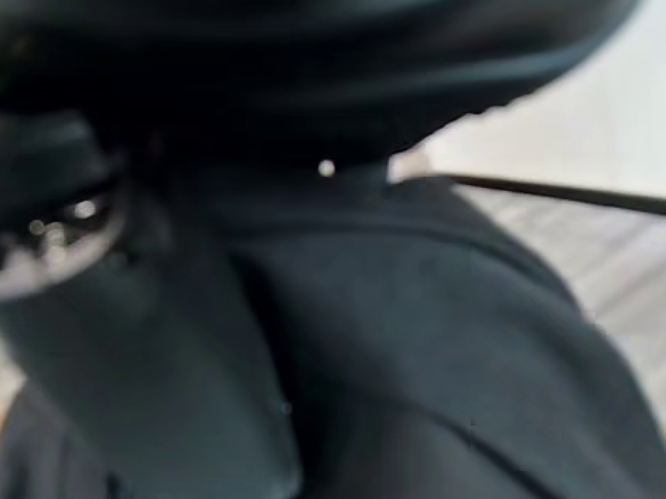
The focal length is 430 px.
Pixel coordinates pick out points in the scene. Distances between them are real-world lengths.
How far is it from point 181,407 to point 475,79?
0.194 ft

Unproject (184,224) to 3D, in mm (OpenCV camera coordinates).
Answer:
(-19, -3, 51)

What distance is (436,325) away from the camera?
0.067 metres

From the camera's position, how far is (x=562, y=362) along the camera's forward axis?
0.236 ft

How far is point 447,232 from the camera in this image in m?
0.075

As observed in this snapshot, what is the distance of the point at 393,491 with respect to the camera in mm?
59

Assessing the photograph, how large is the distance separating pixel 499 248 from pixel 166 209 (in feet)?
0.185

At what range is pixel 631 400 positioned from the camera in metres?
0.073

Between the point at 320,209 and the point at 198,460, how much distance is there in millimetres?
39

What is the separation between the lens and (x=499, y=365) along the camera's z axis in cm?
6.7

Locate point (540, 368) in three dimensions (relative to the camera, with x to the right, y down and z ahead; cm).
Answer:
(3.1, 1.8, 7.0)

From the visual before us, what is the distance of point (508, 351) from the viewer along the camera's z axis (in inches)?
2.72

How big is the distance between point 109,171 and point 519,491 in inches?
2.62

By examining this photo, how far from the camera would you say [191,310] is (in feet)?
0.165

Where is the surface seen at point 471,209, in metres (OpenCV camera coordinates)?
(0.025, -0.007, 0.082)

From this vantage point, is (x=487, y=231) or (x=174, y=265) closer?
(x=174, y=265)

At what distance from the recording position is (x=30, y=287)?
0.137 ft

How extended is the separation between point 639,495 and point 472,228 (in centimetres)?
4.5

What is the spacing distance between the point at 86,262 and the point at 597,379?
7.6 cm

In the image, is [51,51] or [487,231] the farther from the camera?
[487,231]

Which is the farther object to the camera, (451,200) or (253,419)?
(451,200)
